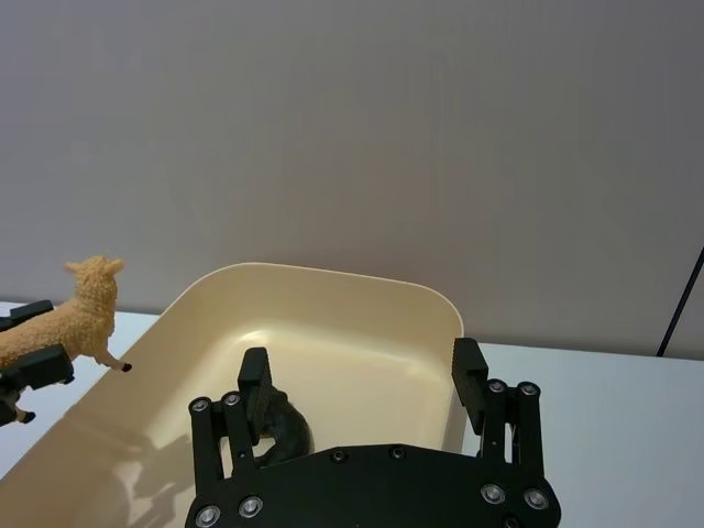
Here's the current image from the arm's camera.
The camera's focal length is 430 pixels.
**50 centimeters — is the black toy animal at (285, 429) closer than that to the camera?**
Yes

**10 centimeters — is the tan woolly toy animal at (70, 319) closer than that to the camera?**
No

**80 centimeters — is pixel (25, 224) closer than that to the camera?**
Yes

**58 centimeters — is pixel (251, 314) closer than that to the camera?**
Yes

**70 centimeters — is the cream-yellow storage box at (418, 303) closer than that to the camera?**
Yes

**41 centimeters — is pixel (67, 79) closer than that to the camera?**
Yes

